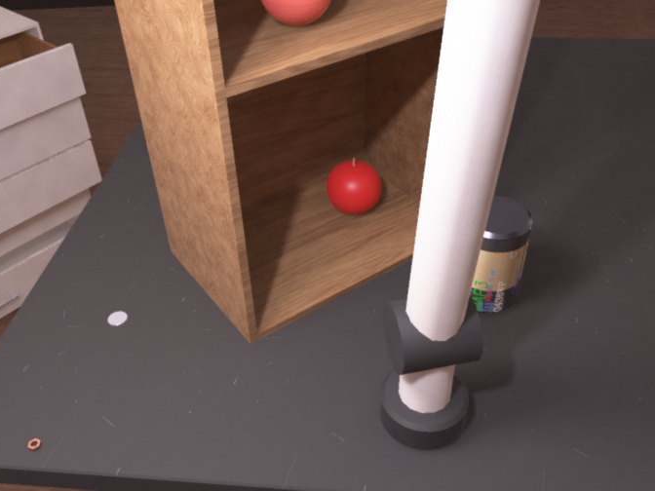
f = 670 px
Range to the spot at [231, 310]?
approximately 70.9 centimetres

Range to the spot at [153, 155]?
approximately 72.1 centimetres

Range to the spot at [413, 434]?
approximately 58.0 centimetres

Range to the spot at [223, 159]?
approximately 55.7 centimetres

